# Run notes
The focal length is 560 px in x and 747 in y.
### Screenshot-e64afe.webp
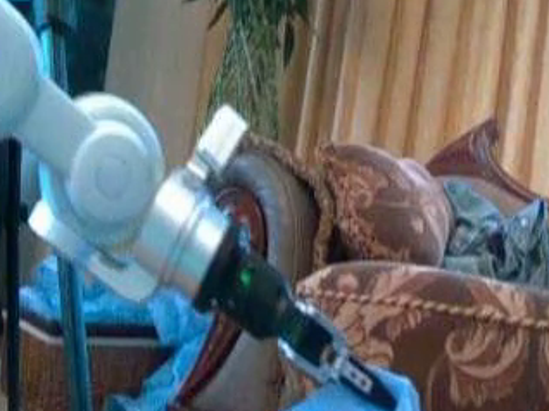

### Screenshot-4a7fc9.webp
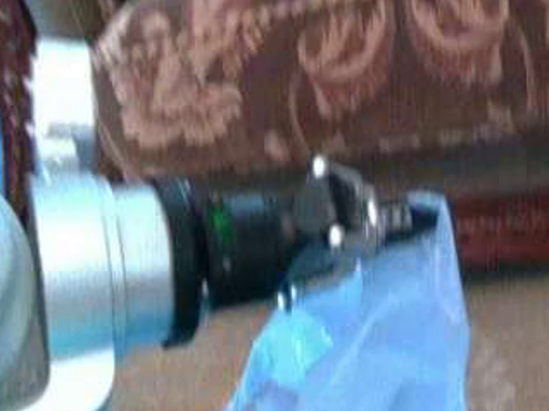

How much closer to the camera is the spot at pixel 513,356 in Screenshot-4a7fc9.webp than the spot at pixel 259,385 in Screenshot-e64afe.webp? 35 centimetres.
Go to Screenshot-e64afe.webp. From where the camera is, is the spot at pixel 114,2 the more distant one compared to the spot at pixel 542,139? Yes.
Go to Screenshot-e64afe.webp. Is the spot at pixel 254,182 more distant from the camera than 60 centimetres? Yes.
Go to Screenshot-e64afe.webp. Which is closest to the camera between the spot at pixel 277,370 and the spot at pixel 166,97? The spot at pixel 277,370.
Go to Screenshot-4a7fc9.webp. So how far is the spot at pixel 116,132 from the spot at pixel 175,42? 14 centimetres.
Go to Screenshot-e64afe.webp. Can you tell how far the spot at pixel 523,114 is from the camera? 231 centimetres.
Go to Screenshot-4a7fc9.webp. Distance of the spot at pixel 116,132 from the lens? 89 centimetres.
